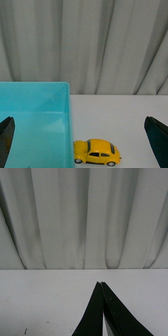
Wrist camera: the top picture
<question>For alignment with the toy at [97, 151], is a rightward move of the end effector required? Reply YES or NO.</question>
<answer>YES</answer>
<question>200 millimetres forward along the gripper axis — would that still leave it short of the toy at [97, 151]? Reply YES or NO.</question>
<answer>NO</answer>
